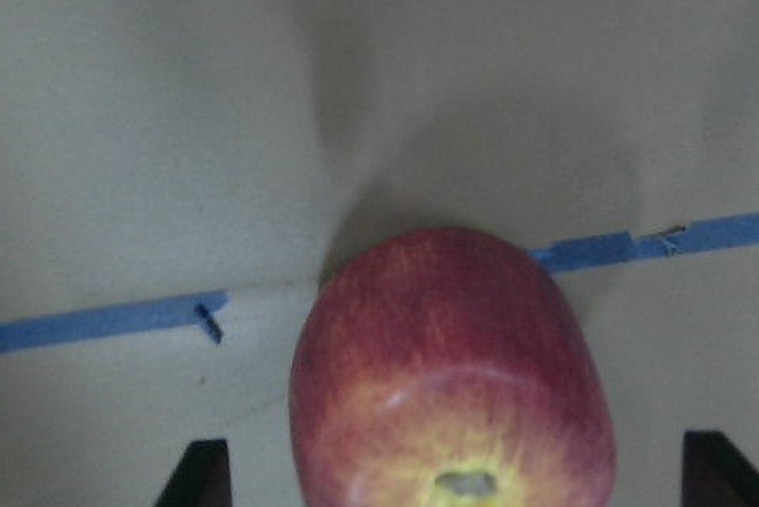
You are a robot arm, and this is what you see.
> From fingertips to the apple, what's the distance? No need to be exact. Tell me briefly.
Distance from the fingertips to the apple: 0.02 m.
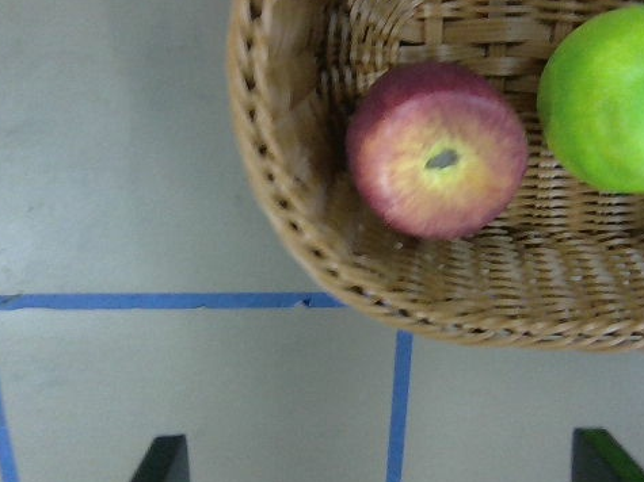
> From fingertips to the apple at 437,145, what's the distance? No need to be exact. Tell me briefly.
Distance from the fingertips to the apple at 437,145: 0.13 m.
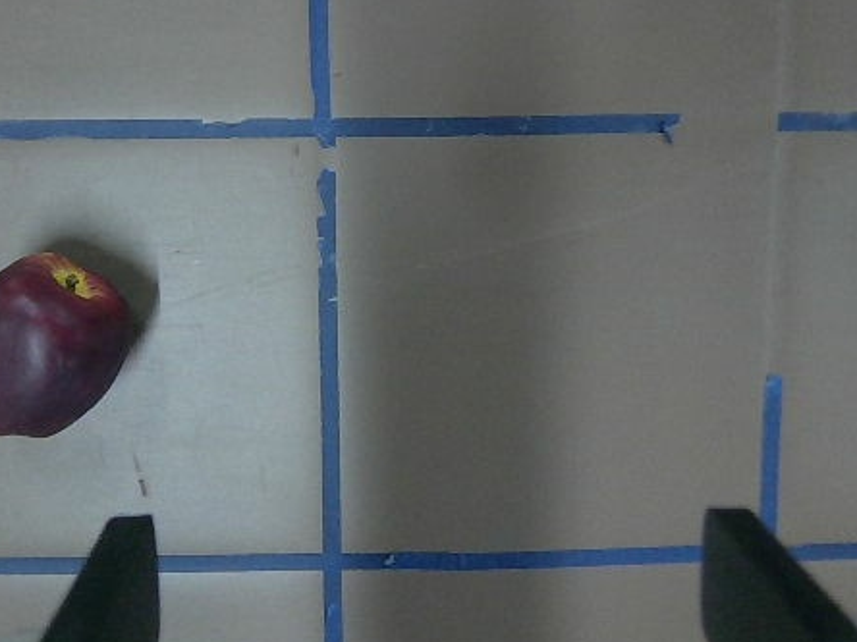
> From fingertips to the dark red apple, what's the distance? No need to be exact. Reply in plain English.
Distance from the fingertips to the dark red apple: 0.29 m.
